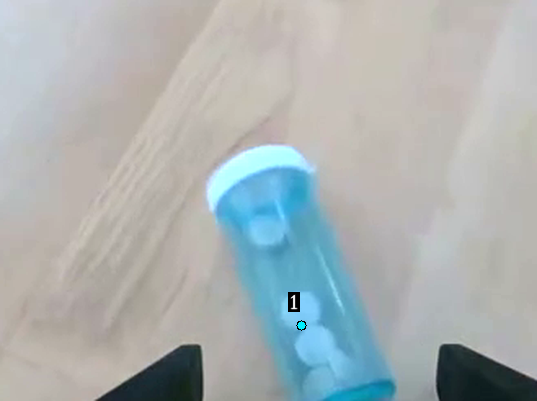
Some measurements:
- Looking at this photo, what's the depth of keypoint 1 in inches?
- Around 4.5 inches.
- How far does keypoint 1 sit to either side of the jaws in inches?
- Left: 0.2 inches.
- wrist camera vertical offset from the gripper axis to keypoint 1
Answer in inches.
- Up: 0.3 inches.
